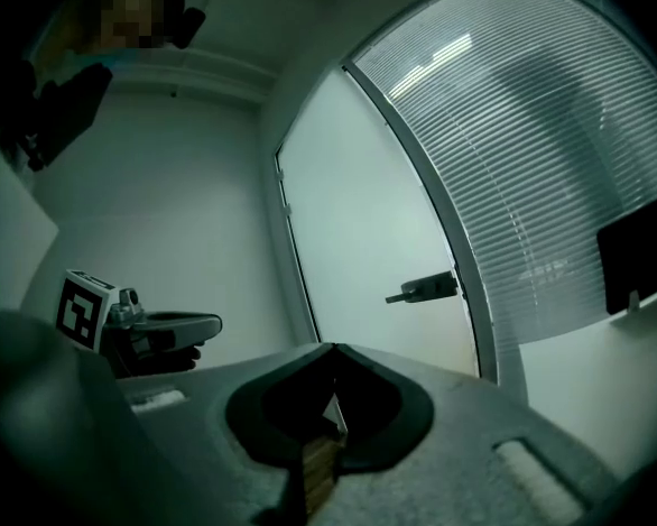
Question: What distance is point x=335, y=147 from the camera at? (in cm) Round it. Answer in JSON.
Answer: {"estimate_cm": 79}

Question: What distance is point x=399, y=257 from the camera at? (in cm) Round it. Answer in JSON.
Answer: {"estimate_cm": 61}

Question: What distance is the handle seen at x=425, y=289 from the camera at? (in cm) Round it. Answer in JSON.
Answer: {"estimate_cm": 45}

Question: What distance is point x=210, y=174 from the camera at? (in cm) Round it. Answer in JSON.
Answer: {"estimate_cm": 113}

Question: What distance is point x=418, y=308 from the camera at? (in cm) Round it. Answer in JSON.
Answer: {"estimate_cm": 57}

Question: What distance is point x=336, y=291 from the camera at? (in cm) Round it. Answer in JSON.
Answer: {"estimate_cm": 89}

